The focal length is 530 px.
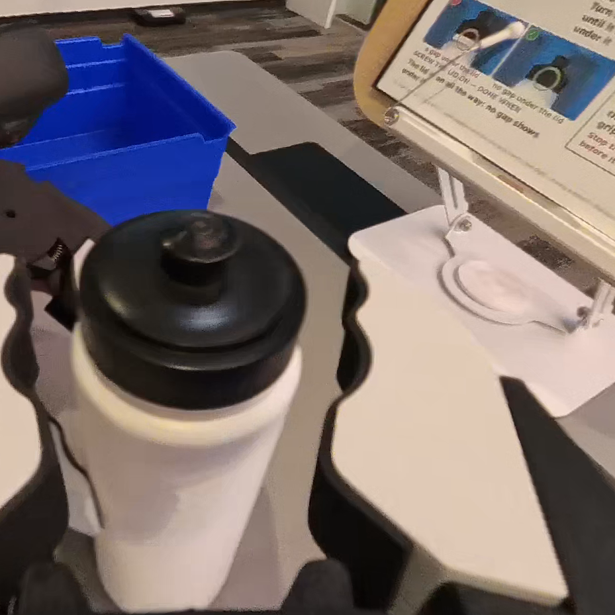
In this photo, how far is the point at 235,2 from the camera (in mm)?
3272

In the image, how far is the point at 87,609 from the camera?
0.056 metres

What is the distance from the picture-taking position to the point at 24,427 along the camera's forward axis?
2.86 inches

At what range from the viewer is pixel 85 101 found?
52.4 centimetres

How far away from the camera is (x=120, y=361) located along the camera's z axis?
0.129 m

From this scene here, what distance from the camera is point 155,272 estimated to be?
0.437 ft

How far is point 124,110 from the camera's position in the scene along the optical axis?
0.561 metres

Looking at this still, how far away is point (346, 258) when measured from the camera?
515 millimetres

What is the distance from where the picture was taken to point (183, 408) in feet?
0.455
